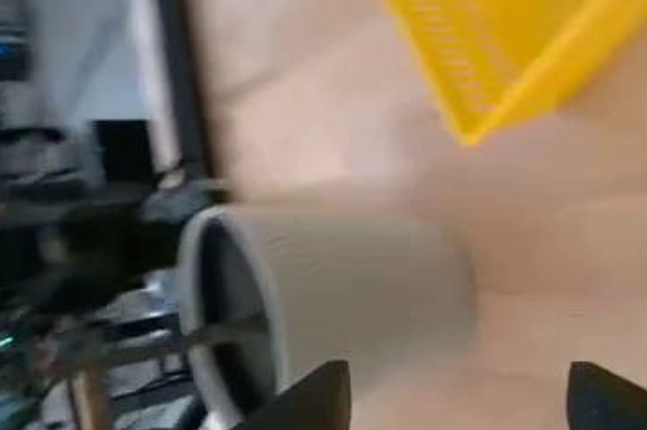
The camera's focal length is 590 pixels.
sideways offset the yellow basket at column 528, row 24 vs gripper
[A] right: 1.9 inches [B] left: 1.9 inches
A
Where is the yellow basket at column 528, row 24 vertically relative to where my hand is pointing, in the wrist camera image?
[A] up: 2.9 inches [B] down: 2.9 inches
A
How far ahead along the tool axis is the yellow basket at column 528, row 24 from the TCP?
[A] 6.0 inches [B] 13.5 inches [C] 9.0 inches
C
